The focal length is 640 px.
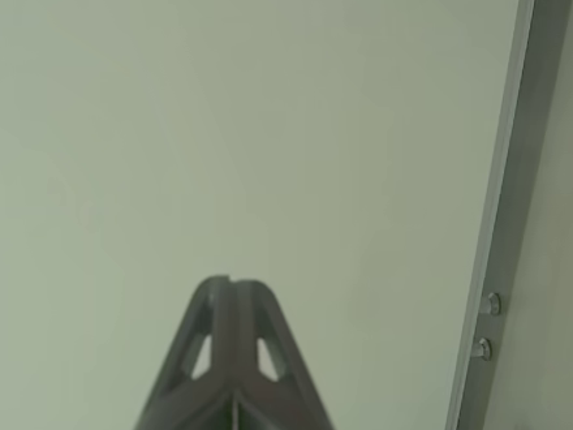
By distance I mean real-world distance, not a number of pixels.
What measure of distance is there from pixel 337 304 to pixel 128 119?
16.31 inches

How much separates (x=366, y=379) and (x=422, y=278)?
0.20m

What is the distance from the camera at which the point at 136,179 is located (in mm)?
841

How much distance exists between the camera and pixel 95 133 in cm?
80.8

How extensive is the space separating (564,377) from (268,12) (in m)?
0.62

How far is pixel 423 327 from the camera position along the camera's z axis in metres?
1.01

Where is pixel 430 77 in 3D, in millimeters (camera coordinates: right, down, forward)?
(181, -174, 849)

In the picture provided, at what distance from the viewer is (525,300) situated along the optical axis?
99.6cm

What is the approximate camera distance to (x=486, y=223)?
94.8cm

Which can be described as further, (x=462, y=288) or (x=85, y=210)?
(x=462, y=288)

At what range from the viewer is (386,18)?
2.655ft

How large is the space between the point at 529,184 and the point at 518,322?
21.5 centimetres

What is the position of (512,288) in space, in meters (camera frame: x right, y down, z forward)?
(0.348, 0.116, 1.031)

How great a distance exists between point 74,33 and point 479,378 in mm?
837

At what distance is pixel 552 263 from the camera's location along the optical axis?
0.93 metres

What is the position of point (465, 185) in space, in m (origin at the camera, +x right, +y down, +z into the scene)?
(0.245, -0.039, 0.921)

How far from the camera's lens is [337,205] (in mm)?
903

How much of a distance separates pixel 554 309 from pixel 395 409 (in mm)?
310

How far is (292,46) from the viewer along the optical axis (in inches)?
31.65
